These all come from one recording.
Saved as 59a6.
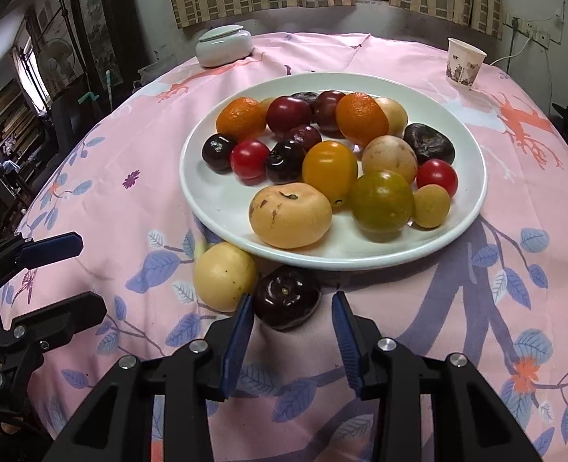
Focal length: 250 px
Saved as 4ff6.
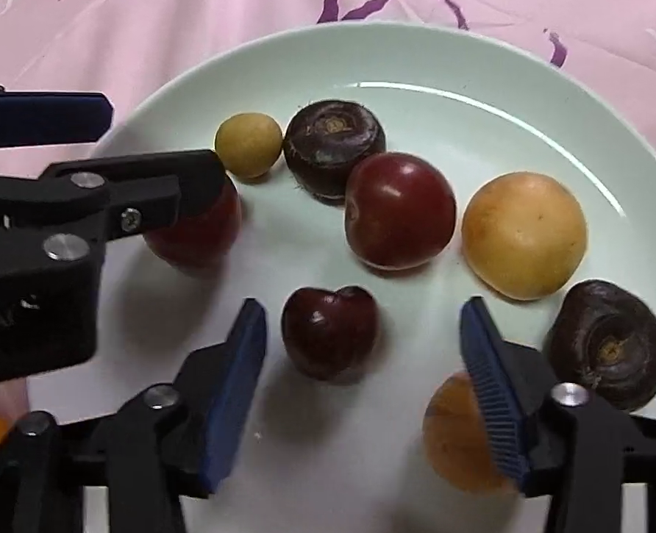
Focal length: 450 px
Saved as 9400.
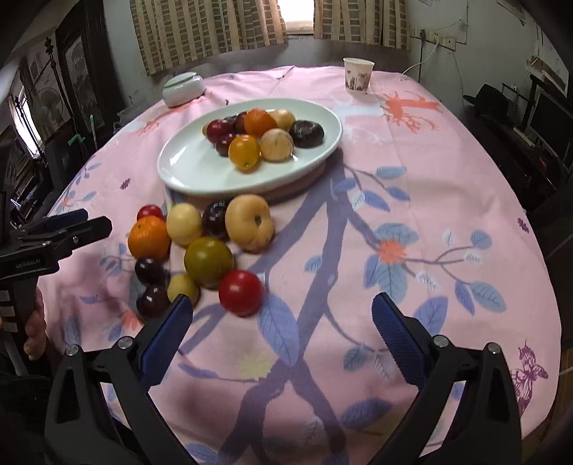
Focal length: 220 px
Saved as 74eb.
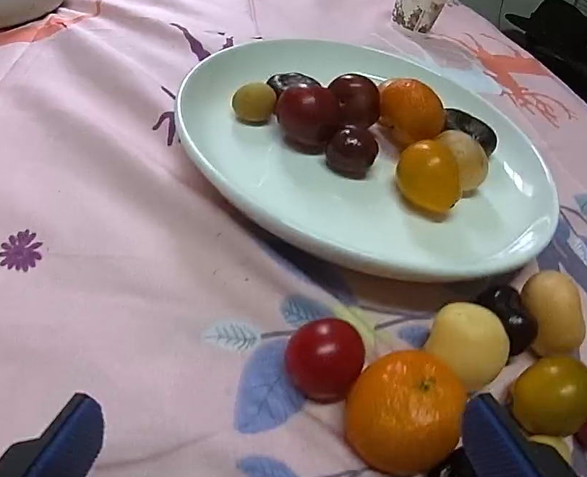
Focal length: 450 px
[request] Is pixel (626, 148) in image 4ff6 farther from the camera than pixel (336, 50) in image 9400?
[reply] no
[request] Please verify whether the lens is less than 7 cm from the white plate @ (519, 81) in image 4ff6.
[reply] no
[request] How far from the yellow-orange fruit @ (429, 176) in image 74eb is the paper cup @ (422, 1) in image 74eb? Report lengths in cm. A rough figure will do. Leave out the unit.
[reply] 37
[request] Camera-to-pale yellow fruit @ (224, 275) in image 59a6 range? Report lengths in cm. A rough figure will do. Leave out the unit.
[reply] 12
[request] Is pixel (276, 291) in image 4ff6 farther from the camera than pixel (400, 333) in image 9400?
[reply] yes
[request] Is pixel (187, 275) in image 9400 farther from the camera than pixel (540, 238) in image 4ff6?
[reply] yes
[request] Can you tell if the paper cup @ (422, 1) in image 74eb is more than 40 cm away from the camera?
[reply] yes
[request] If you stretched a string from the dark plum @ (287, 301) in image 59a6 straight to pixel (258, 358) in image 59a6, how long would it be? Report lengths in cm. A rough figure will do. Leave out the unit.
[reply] 4
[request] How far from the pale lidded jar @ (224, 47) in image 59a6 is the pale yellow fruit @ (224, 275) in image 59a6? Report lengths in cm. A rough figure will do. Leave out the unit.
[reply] 53
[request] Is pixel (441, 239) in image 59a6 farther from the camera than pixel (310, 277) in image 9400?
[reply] no
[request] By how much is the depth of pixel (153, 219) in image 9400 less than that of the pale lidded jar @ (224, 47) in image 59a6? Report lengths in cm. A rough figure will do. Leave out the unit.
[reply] 23
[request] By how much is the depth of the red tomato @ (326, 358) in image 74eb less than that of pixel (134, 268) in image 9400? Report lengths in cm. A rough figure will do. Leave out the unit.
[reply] 3
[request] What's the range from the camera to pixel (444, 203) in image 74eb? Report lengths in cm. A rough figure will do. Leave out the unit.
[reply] 24
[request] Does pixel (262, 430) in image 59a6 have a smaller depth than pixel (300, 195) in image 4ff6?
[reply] yes
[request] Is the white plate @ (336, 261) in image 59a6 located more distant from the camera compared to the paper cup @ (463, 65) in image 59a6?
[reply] no
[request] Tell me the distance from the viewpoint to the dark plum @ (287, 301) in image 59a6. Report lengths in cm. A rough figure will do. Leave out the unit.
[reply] 11
